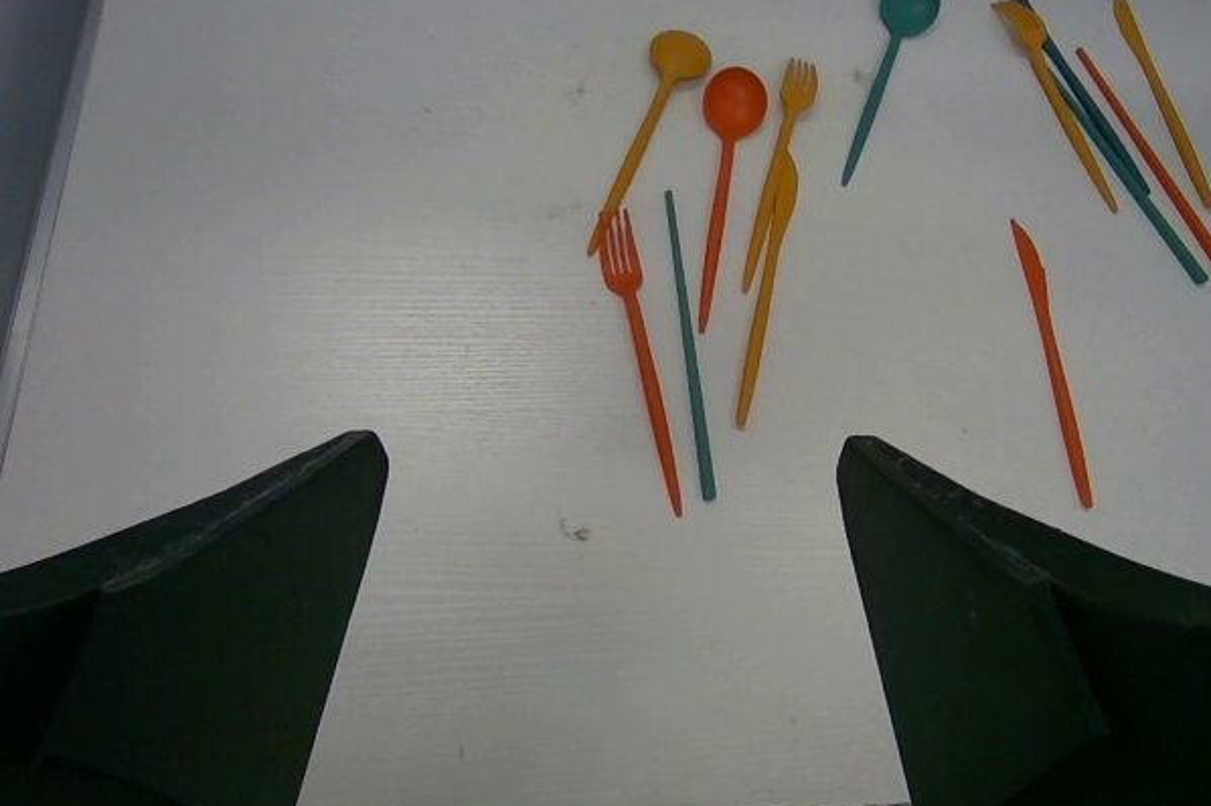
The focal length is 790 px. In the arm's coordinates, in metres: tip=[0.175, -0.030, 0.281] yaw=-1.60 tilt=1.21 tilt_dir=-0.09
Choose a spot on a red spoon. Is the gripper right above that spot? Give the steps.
Red spoon: at (736, 98)
Spot straight below the gripper: (548, 561)
Offset right in the picture ≈ 0.103 m
Offset up in the picture ≈ 0.279 m
Picture right, in the arm's axes = (cos(yaw), sin(yaw)) = (cos(-1.60), sin(-1.60)) = (-0.029, -1.000)
Picture up, in the arm's axes = (-sin(yaw), cos(yaw)) = (1.000, -0.029)
Move = offset right × picture right + offset up × picture up = 0.103 × (-0.029, -1.000) + 0.279 × (1.000, -0.029) = (0.276, -0.111) m
Goal = tip + move = (0.175, -0.030) + (0.276, -0.111) = (0.451, -0.141) m
Length of the move = √(0.276² + (-0.111)²) = 0.297 m
Lined up (within 0.02 m)? 0.297 ≥ 0.02, so no
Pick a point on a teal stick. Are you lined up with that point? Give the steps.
Teal stick: at (677, 254)
Spot straight below the gripper: (548, 561)
Offset right in the picture ≈ 0.068 m
Offset up in the picture ≈ 0.176 m
Picture right, in the arm's axes = (cos(yaw), sin(yaw)) = (cos(-1.60), sin(-1.60)) = (-0.029, -1.000)
Picture up, in the arm's axes = (-sin(yaw), cos(yaw)) = (1.000, -0.029)
Move = offset right × picture right + offset up × picture up = 0.068 × (-0.029, -1.000) + 0.176 × (1.000, -0.029) = (0.174, -0.073) m
Goal = tip + move = (0.175, -0.030) + (0.174, -0.073) = (0.349, -0.103) m
Length of the move = √(0.174² + (-0.073)²) = 0.189 m
Lined up (within 0.02 m)? 0.189 ≥ 0.02, so no
